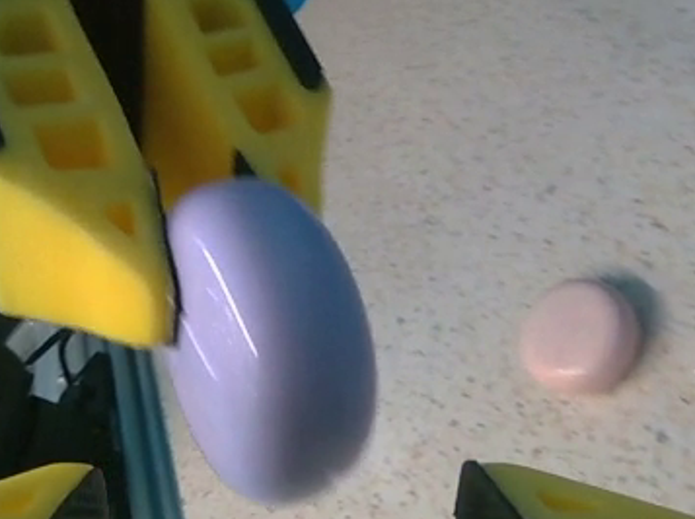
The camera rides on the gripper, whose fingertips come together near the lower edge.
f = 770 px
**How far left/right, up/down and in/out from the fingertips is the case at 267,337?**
left by 0.1 inches, up by 0.6 inches and forward by 0.5 inches

